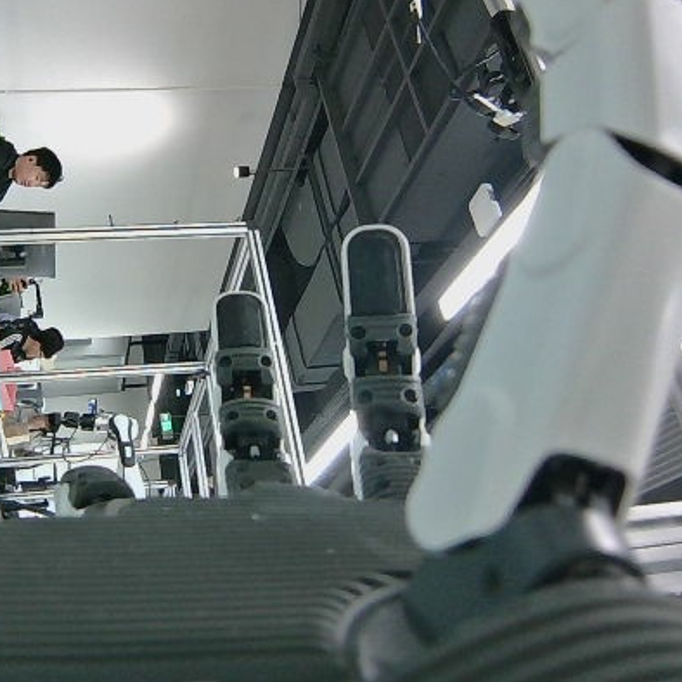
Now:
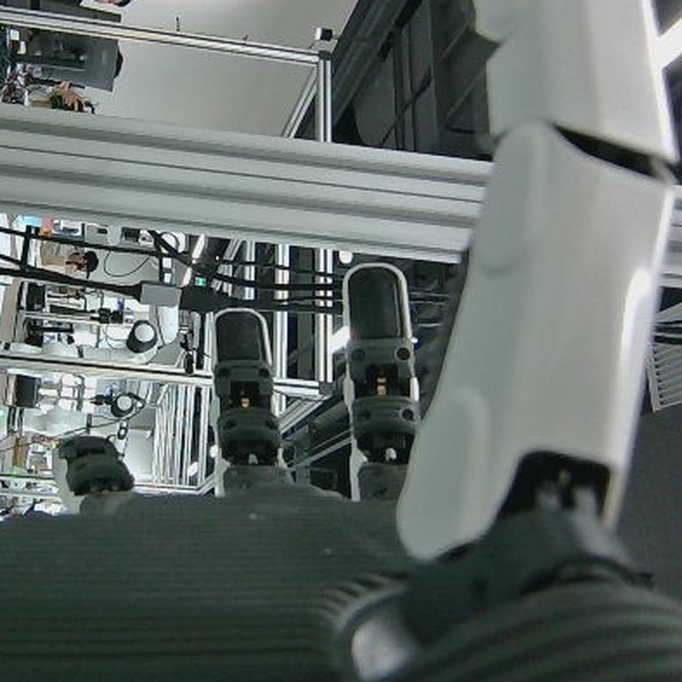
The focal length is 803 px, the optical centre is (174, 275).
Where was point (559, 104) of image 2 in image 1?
moved
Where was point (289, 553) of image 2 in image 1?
on the gripper
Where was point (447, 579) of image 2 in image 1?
on the gripper
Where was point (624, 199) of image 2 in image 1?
moved
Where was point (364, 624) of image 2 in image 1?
on the gripper
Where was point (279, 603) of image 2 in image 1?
on the gripper
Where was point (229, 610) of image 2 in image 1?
on the gripper
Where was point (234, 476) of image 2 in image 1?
on the gripper
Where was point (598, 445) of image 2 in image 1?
on the gripper
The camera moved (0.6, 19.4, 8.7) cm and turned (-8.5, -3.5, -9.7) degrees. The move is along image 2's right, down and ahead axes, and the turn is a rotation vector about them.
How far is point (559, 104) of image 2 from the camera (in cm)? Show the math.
Same point in image 1: it moved, so can't triangulate
Estimated depth ≈ 9.8 cm
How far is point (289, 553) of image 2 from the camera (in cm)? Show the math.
Same point in image 1: it moves with the camera, so can't triangulate
Estimated depth ≈ 10.2 cm
